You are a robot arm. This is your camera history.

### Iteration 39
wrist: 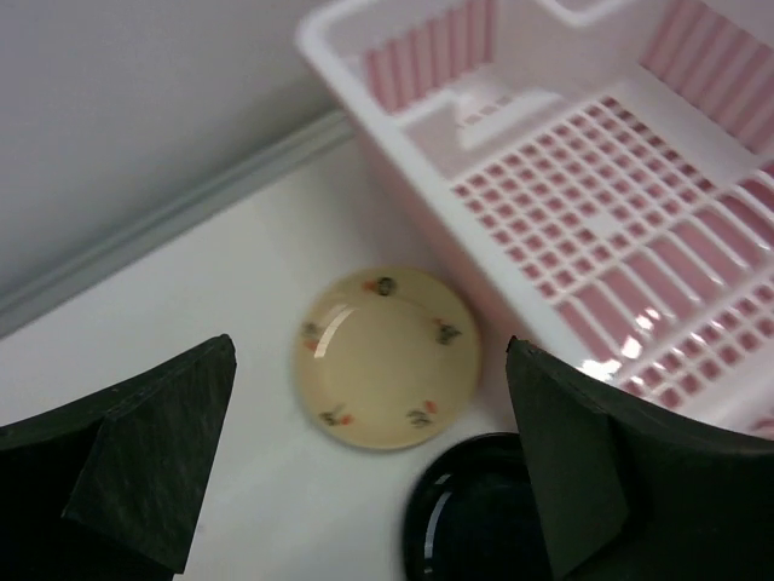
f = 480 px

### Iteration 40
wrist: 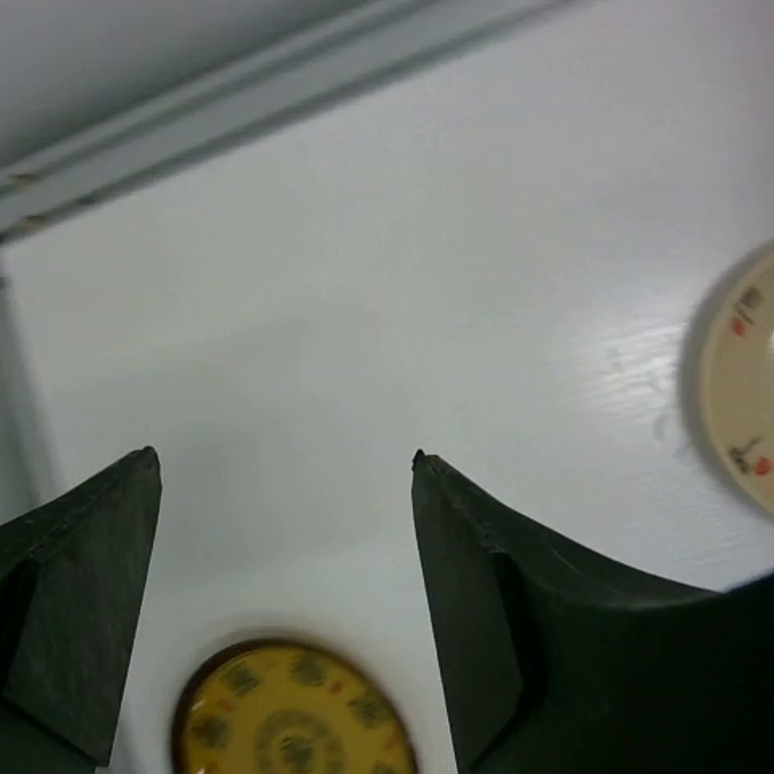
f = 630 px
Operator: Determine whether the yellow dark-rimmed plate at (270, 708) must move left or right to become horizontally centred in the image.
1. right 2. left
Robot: 1.
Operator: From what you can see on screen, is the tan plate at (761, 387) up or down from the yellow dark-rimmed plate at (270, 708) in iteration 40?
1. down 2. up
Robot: 2.
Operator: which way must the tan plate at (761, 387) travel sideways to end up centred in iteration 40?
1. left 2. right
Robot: 1.
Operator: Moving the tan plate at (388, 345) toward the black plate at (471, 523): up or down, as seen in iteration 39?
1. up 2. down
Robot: 2.
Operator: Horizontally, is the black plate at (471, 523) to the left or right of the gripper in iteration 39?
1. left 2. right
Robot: 2.
